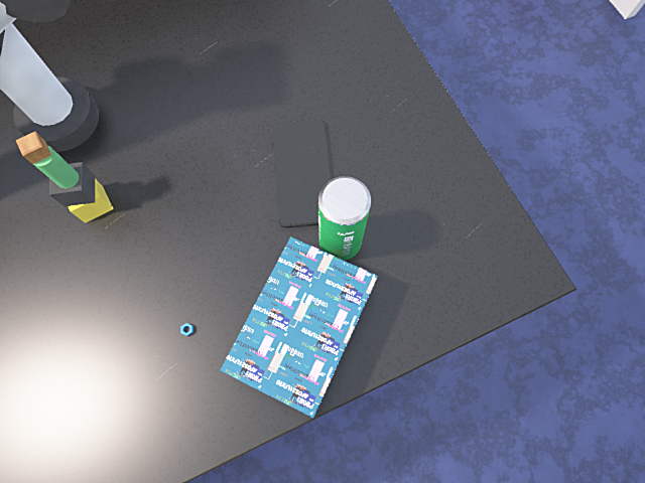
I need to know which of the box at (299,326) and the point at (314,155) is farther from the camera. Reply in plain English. The farther one is the point at (314,155).
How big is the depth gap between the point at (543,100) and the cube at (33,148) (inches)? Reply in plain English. It's 40.5 inches farther away.
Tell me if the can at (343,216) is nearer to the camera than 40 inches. yes
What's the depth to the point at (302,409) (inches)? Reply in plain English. 19.0 inches or so.
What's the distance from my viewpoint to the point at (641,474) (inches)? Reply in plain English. 45.8 inches from the camera.
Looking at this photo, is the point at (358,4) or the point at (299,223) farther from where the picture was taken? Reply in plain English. The more distant is the point at (358,4).
